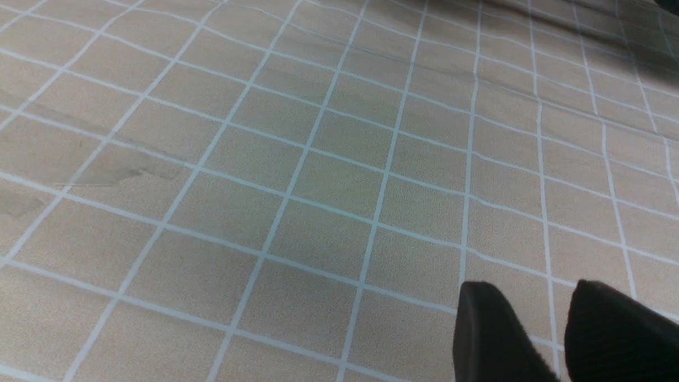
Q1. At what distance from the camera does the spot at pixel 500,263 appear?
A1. Its depth is about 26 centimeters.

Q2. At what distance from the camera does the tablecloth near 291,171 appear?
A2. Its depth is about 28 centimeters.

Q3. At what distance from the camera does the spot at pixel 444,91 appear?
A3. Its depth is about 36 centimeters.

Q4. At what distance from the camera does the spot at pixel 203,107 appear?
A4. Its depth is about 29 centimeters.

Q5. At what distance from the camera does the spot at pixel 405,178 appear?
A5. Its depth is about 29 centimeters.

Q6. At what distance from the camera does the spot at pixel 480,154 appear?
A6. Its depth is about 32 centimeters.

